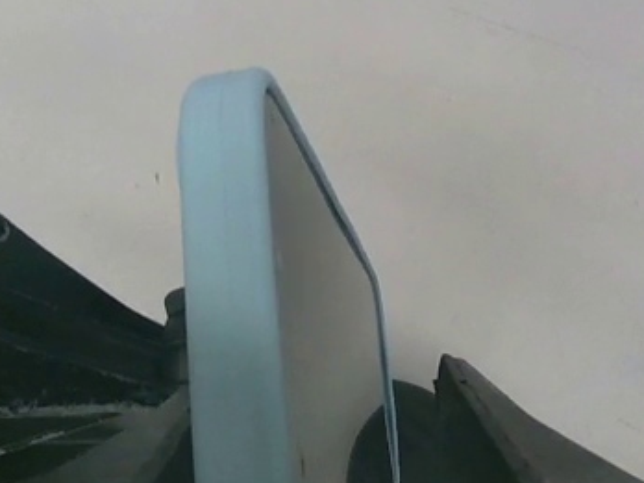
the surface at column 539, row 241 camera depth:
14 inches
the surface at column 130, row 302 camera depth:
16 inches
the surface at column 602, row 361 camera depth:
13 inches
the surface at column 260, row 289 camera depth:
4 inches
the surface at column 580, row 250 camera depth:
14 inches
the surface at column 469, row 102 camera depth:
16 inches
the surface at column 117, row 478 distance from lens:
3 inches
